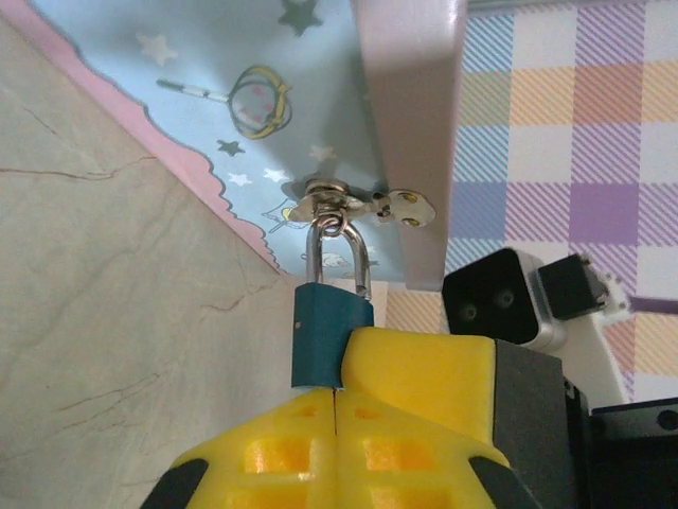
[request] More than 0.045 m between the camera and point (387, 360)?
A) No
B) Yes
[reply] B) Yes
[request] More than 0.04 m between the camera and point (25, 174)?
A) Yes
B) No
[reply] A) Yes
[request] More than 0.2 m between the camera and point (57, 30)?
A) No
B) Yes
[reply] A) No
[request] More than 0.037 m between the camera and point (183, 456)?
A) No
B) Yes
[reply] B) Yes
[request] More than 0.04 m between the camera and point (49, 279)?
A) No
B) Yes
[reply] B) Yes
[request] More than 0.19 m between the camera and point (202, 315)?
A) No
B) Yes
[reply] A) No
